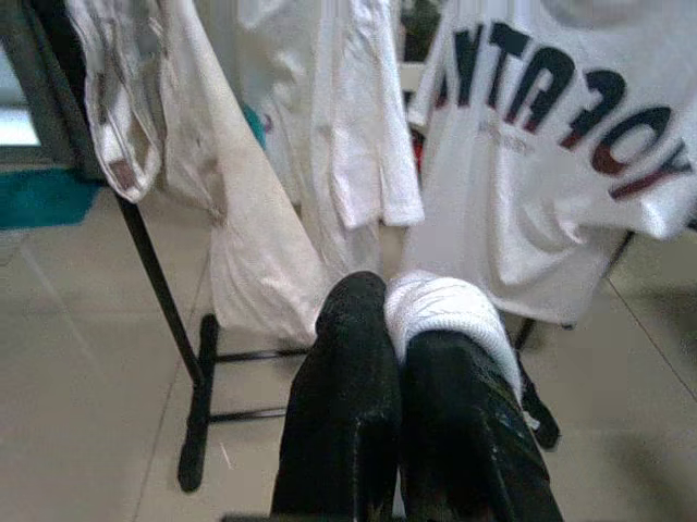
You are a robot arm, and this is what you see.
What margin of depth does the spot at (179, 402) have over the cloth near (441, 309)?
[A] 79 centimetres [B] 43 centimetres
A
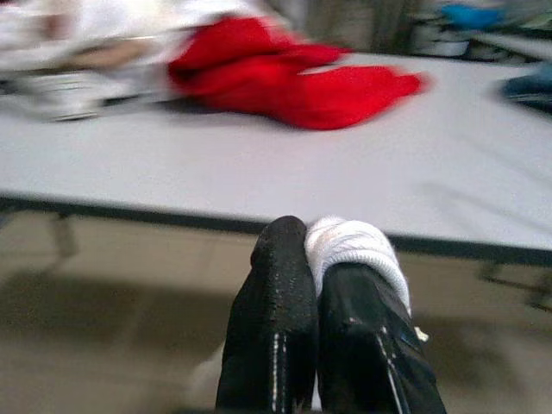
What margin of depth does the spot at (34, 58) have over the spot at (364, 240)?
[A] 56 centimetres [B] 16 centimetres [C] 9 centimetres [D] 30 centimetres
D
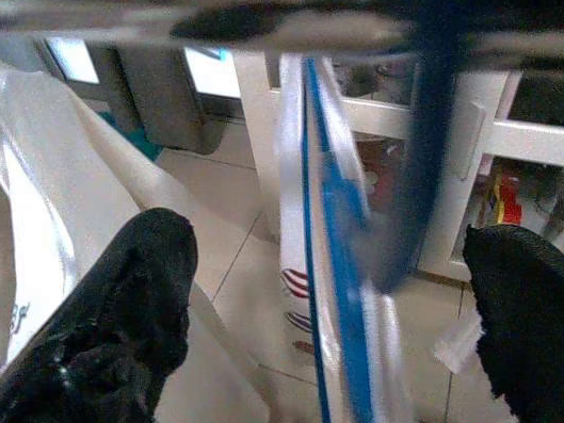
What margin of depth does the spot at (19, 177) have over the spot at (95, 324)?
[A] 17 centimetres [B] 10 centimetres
A
